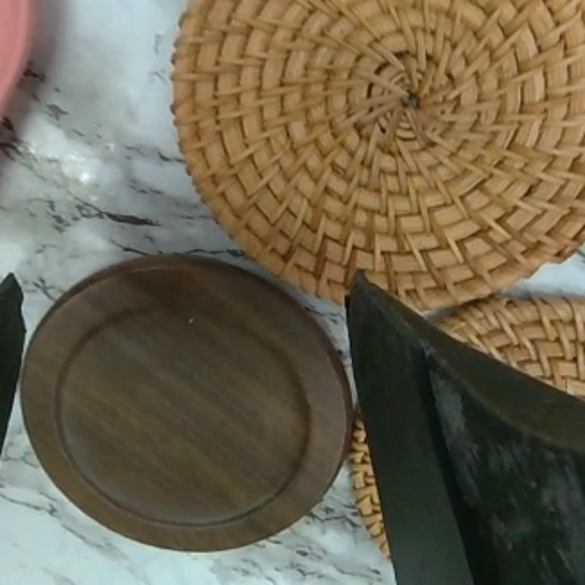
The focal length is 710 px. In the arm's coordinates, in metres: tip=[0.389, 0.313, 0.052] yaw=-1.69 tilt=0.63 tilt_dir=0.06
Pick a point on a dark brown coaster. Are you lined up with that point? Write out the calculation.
Dark brown coaster: at (185, 399)
Spot straight below the gripper: (202, 254)
Error right in the image ≈ -0.004 m
Error up in the image ≈ -0.041 m
Image right, in the arm's axes = (cos(yaw), sin(yaw)) = (cos(-1.69), sin(-1.69)) = (-0.119, -0.993)
Image up, in the arm's axes = (-sin(yaw), cos(yaw)) = (0.993, -0.119)
Move = error right × image right + error up × image up = -0.004 × (-0.119, -0.993) + (-0.041) × (0.993, -0.119) = (-0.040, 0.009) m
Target = tip + move = (0.389, 0.313) + (-0.040, 0.009) = (0.349, 0.322) m
Length of the move = √((-0.040)² + 0.009²) = 0.041 m
Lined up (within 0.02 m)? 0.041 ≥ 0.02, so no
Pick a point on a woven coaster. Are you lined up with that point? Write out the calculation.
Woven coaster: at (417, 58)
Spot straight below the gripper: (202, 254)
Error right in the image ≈ 0.050 m
Error up in the image ≈ 0.048 m
Image right, in the arm's axes = (cos(yaw), sin(yaw)) = (cos(-1.69), sin(-1.69)) = (-0.119, -0.993)
Image up, in the arm's axes = (-sin(yaw), cos(yaw)) = (0.993, -0.119)
Move = error right × image right + error up × image up = 0.050 × (-0.119, -0.993) + 0.048 × (0.993, -0.119) = (0.042, -0.055) m
Target = tip + move = (0.389, 0.313) + (0.042, -0.055) = (0.431, 0.258) m
Length of the move = √(0.042² + (-0.055)²) = 0.069 m
Lined up (within 0.02 m)? 0.069 ≥ 0.02, so no
